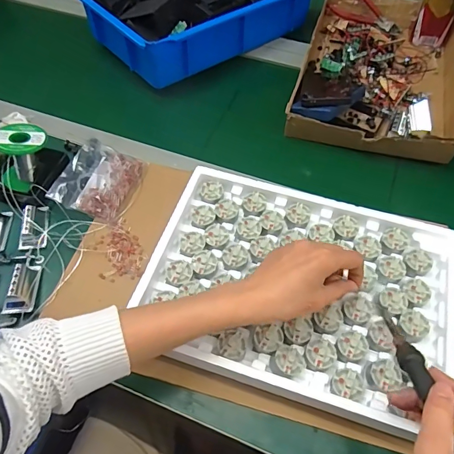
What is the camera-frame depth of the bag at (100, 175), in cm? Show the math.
Opposite edges: (114, 149), (79, 211)
Real span across the line of sight: about 10.3 cm
Span in the image = sqrt((114 - 79)^2 + (211 - 149)^2) = 71 px
Focal length: about 390 px
Depth = focal length * real span / span in the image = 390 * 10.3 / 71 = 56.6 cm
